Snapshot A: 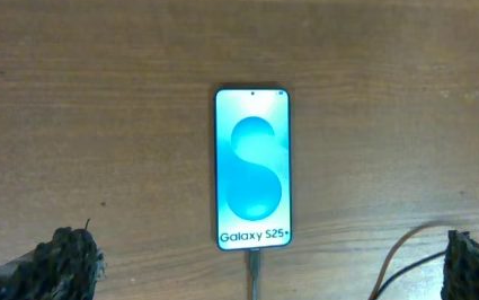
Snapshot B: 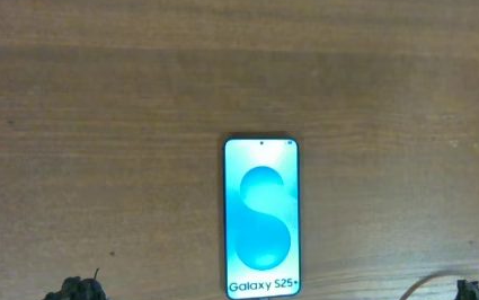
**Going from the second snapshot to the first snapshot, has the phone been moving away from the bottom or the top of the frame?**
the bottom

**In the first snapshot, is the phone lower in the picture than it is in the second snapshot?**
no

